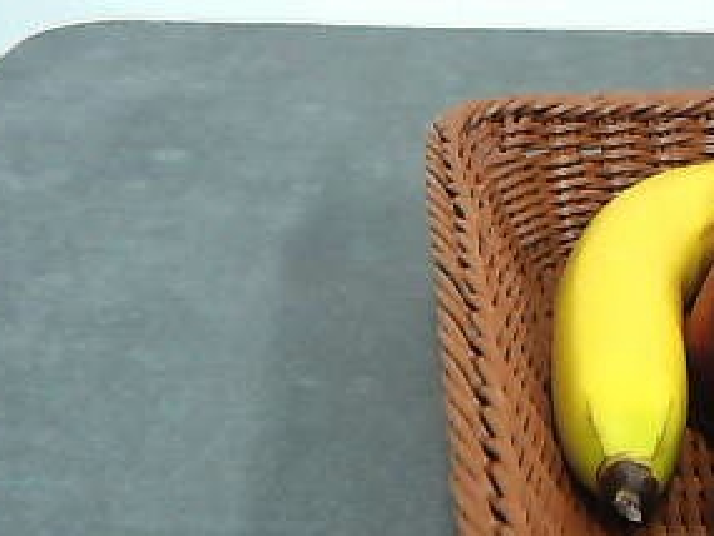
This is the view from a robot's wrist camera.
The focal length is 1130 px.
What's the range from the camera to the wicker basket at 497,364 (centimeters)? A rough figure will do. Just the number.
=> 28
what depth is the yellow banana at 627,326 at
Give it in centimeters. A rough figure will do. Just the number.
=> 31
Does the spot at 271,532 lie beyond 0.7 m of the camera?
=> no
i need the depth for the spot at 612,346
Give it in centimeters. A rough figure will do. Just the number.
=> 31
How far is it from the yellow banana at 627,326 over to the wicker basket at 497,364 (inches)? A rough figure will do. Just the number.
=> 2
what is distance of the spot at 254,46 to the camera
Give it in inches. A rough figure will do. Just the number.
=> 28
